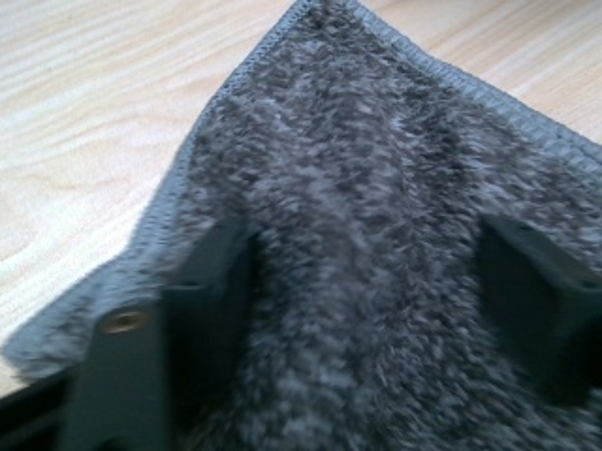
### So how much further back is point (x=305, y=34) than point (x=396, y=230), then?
Point (x=305, y=34) is farther by 1.8 in.

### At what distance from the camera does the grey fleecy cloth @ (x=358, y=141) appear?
Its depth is about 4.4 in.

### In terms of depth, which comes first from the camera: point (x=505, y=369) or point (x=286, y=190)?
Point (x=505, y=369), I think.

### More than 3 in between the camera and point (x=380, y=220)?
Yes.

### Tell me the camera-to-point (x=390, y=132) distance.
Maybe 4.5 in.

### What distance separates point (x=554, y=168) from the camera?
Maybe 4.0 in.

